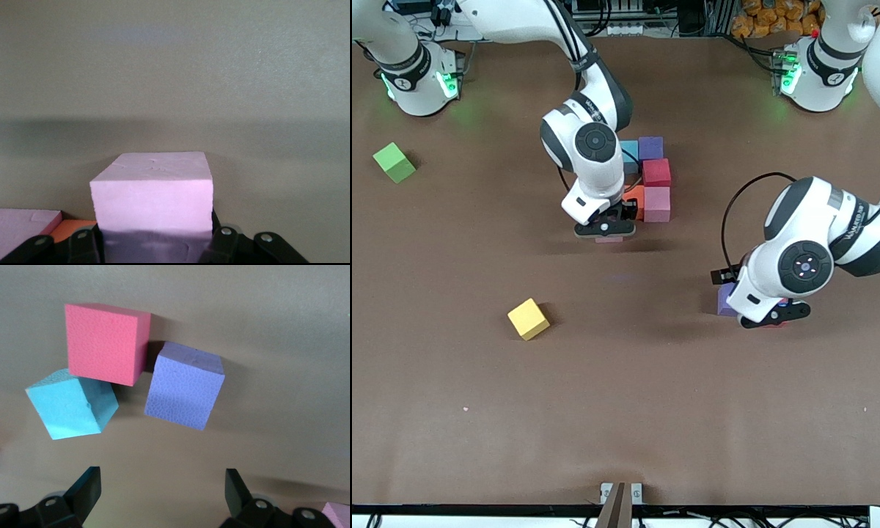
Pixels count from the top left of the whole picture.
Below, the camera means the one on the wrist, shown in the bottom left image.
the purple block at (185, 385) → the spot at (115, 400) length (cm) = 11
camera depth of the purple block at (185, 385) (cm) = 18
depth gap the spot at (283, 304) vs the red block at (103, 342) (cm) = 3
